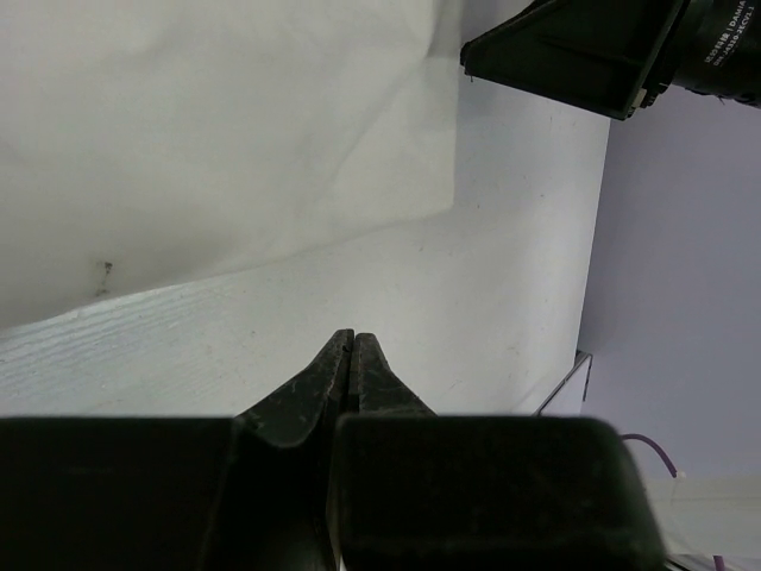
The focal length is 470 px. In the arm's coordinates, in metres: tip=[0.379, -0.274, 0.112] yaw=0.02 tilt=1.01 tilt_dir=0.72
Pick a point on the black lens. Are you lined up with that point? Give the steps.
Black lens: pixel (722, 49)
Where the gripper would land, going straight down: (201, 289)
Error right in the image ≈ 0.201 m
Error up in the image ≈ 0.104 m
Image right, in the arm's axes = (cos(yaw), sin(yaw)) = (cos(0.02), sin(0.02)) = (1.000, 0.020)
Image up, in the arm's axes = (-sin(yaw), cos(yaw)) = (-0.020, 1.000)
Move = error right · image right + error up · image up = 0.201 · (1.000, 0.020) + 0.104 · (-0.020, 1.000) = (0.199, 0.108) m
Goal = tip + move = (0.379, -0.274) + (0.199, 0.108) = (0.578, -0.166) m
Distance to move = √(0.199² + 0.108²) = 0.226 m
Lined up (within 0.02 m)? 0.226 ≥ 0.02, so no
